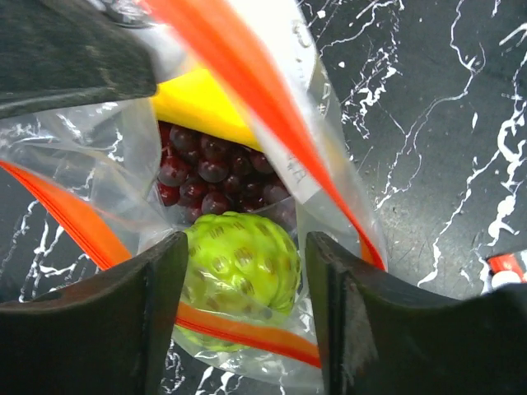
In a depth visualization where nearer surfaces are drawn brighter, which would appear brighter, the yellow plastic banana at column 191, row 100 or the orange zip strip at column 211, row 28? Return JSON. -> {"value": "the orange zip strip"}
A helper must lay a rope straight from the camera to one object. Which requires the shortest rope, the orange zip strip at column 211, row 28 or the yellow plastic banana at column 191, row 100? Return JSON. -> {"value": "the orange zip strip"}
